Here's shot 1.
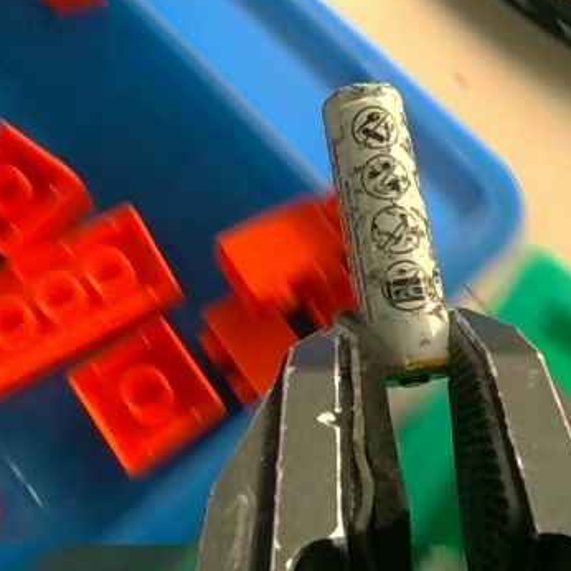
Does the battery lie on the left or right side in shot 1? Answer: right
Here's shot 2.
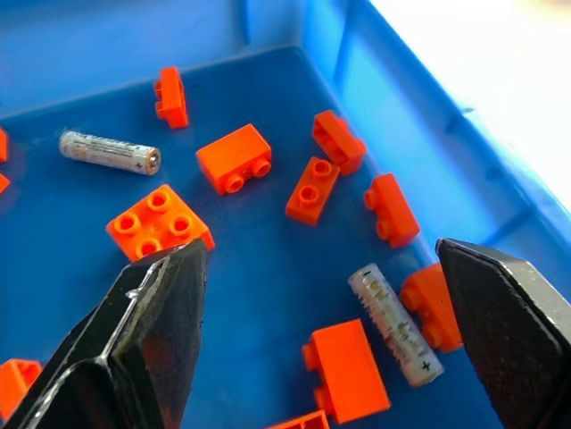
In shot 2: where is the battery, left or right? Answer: right
